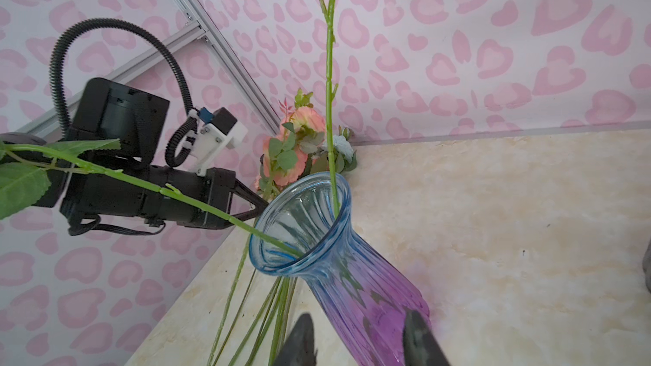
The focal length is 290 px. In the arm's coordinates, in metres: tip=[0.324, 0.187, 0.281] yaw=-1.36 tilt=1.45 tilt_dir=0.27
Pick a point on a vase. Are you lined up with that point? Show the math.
Vase: at (364, 293)
Where the gripper would land if lowered straight down: below the image
Error right in the image ≈ -0.060 m
Error up in the image ≈ 0.108 m
Image right, in the arm's axes = (cos(yaw), sin(yaw)) = (cos(-1.36), sin(-1.36)) = (0.209, -0.978)
Image up, in the arm's axes = (-sin(yaw), cos(yaw)) = (0.978, 0.209)
Move = error right × image right + error up × image up = -0.060 × (0.209, -0.978) + 0.108 × (0.978, 0.209) = (0.093, 0.081) m
New position = tip + move = (0.324, 0.187) + (0.093, 0.081) = (0.417, 0.268) m
Length of the move = √(0.093² + 0.081²) = 0.123 m
Lined up (within 0.02 m)? 0.123 ≥ 0.02, so no
